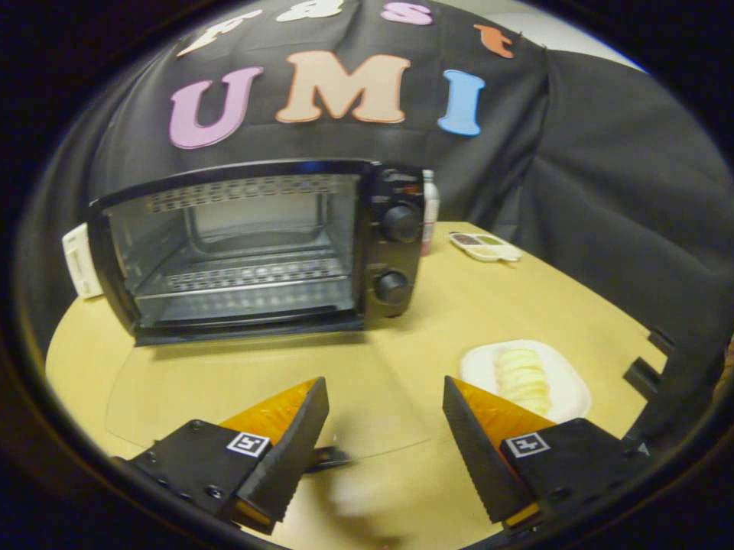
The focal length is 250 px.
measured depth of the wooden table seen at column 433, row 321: 306 millimetres.
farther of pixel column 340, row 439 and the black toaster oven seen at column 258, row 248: The black toaster oven seen at column 258, row 248.
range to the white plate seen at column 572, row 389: 165 millimetres.
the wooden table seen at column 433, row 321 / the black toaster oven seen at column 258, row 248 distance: 294 millimetres.
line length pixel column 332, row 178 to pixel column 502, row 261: 442 millimetres.
